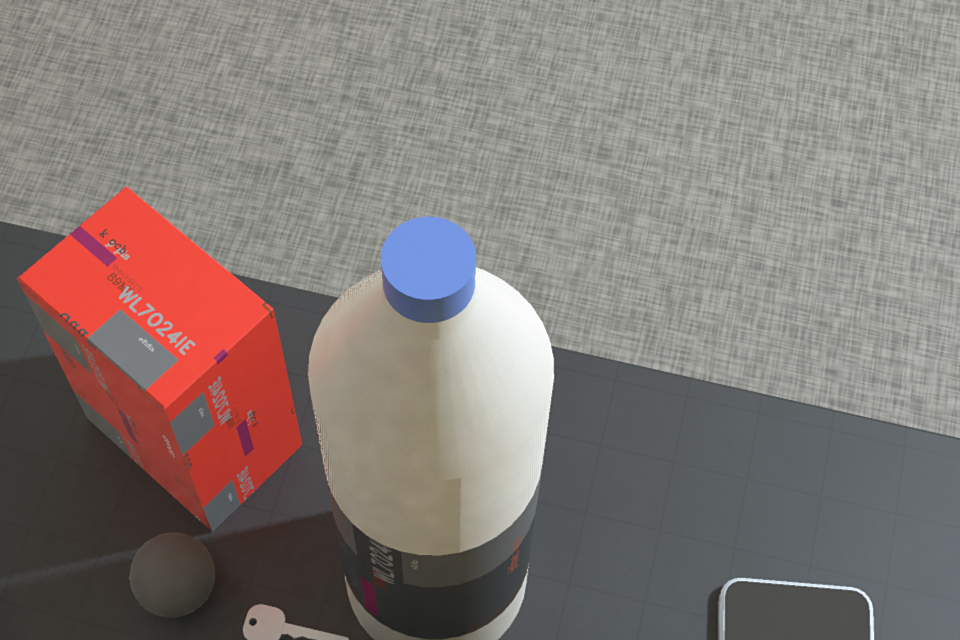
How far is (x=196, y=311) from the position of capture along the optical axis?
669 millimetres

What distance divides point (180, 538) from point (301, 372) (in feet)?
0.391

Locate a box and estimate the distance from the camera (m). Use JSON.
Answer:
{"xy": [167, 355], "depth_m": 0.659}

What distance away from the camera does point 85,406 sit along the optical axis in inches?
30.87

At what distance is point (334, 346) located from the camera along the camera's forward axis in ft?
1.791

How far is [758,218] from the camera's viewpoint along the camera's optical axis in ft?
6.448

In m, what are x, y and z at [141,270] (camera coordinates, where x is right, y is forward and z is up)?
(-0.145, 0.678, 0.021)

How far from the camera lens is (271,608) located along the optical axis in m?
0.759

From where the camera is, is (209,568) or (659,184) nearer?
(209,568)

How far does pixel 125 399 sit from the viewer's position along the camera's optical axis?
0.695 meters

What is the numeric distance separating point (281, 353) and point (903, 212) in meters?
1.416

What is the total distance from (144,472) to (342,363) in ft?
0.945

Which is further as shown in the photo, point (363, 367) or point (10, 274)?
point (10, 274)

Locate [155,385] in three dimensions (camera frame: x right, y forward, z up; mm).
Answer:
(-134, 653, -27)

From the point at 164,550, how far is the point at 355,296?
0.243m

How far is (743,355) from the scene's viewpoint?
1877mm

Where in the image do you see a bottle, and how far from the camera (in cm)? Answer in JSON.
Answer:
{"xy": [432, 437], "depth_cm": 53.4}

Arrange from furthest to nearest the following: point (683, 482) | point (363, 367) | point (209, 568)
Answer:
1. point (683, 482)
2. point (209, 568)
3. point (363, 367)

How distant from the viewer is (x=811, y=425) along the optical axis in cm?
81.2
